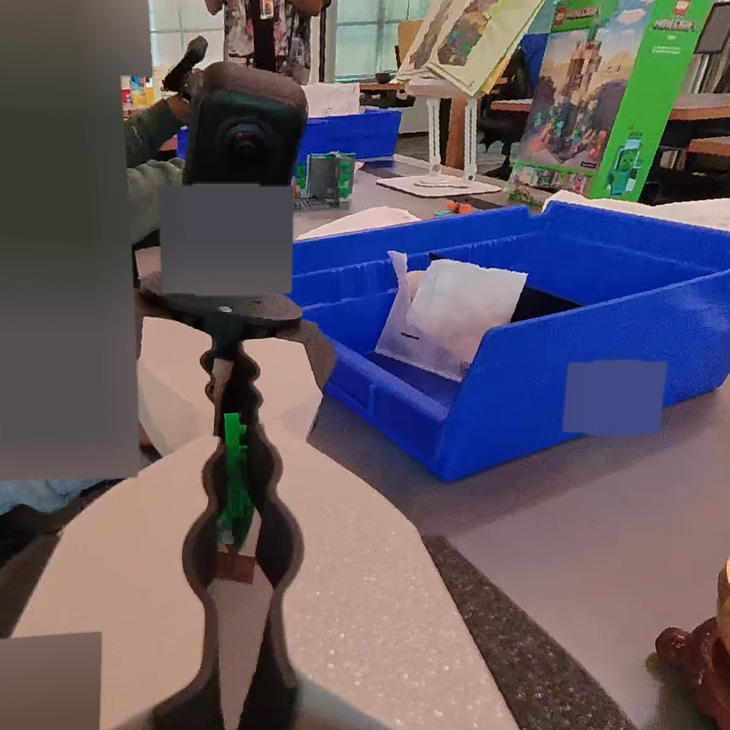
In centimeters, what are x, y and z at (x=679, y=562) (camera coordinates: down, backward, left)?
(10.5, -31.7, -15.5)

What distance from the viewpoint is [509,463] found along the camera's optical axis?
39.2cm

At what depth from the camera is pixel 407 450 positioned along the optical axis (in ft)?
1.251

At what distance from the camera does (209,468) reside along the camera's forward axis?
0.349 ft

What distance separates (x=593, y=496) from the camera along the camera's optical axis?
366 millimetres

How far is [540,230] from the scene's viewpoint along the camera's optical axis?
0.612 metres

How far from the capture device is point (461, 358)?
482 millimetres

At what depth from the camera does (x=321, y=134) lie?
5.180 feet

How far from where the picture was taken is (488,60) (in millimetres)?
1066

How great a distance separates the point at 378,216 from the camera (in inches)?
34.27
